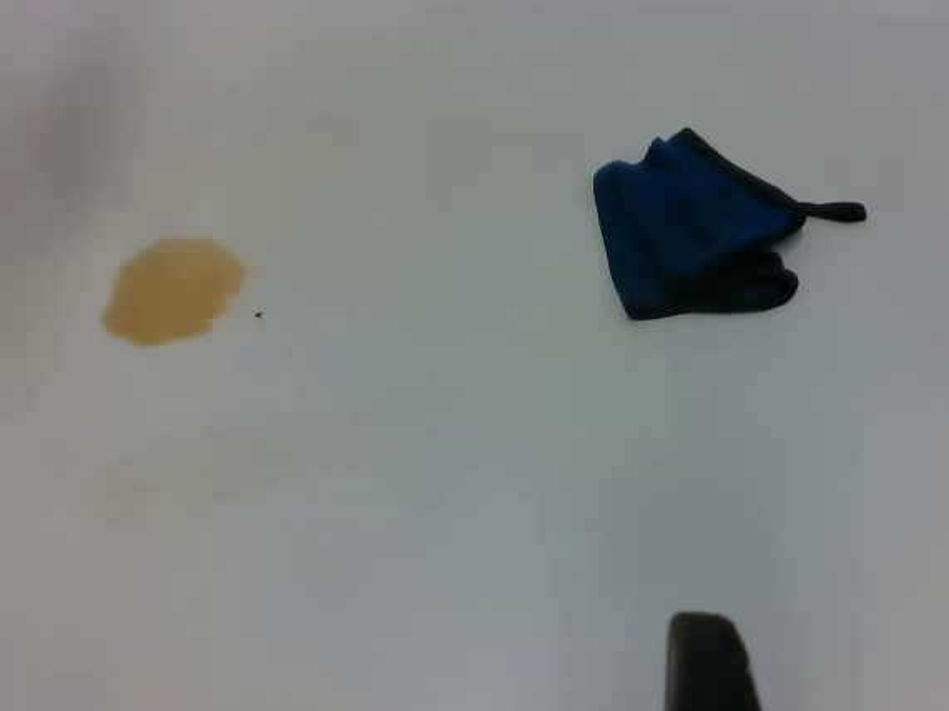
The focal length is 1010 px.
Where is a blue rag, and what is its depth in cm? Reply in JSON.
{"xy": [698, 250], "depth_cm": 59.2}
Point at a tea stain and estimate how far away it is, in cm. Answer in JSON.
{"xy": [170, 291], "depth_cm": 61.1}
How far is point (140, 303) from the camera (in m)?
0.607
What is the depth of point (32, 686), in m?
0.481
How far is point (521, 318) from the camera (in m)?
0.589
